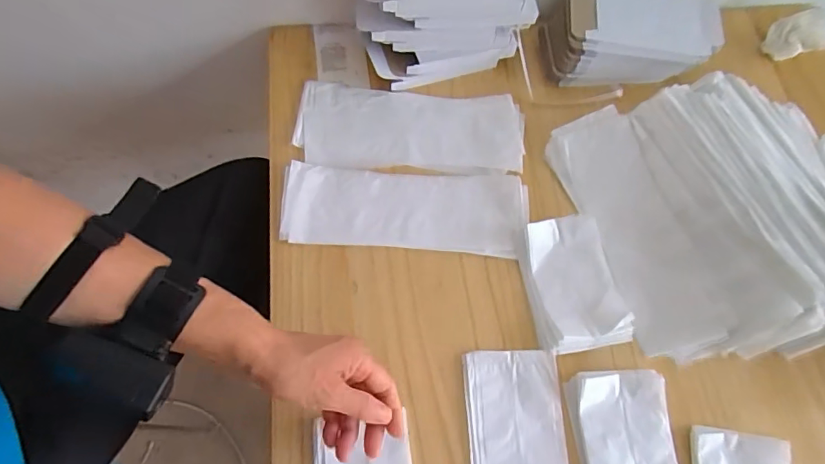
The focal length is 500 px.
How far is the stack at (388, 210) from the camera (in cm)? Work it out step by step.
Endpoints: (280, 200), (528, 218)
Actual span ≈ 26.6 cm
Apparent span = √((528 - 280)² + (218 - 200)²) = 249 px
Distance from the camera = focal length × actual span / apparent span = 500 × 26.6 / 249 = 53.4 cm
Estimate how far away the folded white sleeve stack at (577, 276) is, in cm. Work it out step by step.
Endpoints: (560, 217), (592, 350)
Actual span ≈ 13.7 cm
Apparent span = √((592 - 560)² + (350 - 217)²) = 137 px
Distance from the camera = focal length × actual span / apparent span = 500 × 13.7 / 137 = 50.0 cm
